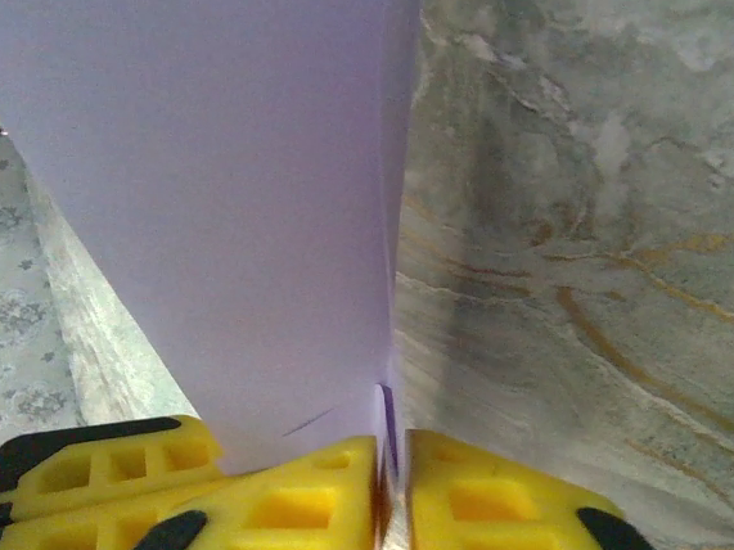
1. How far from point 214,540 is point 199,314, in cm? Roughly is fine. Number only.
5
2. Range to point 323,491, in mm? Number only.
71
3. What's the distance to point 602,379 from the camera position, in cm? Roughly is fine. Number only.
9
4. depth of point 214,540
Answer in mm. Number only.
60
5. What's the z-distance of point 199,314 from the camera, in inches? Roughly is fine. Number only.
4
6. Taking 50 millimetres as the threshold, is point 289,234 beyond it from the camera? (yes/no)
yes
